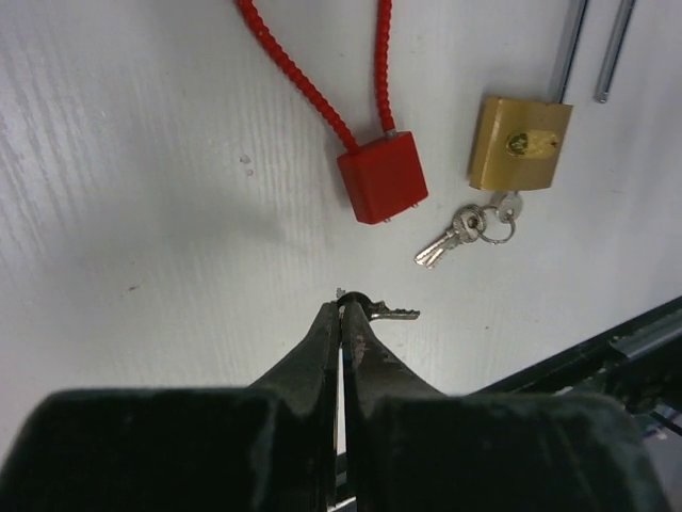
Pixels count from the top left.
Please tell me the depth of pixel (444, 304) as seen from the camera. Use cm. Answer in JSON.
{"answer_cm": 25.1}

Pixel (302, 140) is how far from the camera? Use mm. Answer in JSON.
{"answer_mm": 172}

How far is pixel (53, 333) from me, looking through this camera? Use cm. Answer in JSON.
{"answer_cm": 15.8}

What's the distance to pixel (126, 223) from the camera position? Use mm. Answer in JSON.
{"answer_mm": 155}

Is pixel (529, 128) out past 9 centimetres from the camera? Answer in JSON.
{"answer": true}

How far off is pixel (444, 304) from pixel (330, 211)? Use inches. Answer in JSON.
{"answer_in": 4.0}

